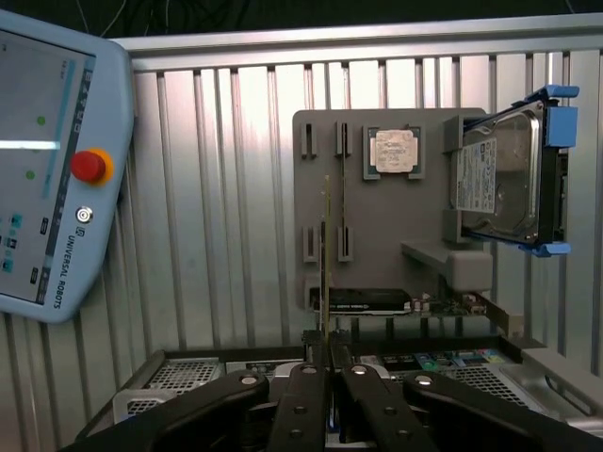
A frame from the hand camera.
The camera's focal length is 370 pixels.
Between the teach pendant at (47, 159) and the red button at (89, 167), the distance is 0.06 m.
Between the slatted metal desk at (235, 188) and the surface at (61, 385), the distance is 0.31 m.
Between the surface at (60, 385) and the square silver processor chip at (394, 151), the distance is 0.46 m.
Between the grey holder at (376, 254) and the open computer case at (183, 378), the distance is 0.24 m.
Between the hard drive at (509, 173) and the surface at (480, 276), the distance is 0.08 m.
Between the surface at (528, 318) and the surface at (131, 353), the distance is 0.46 m.
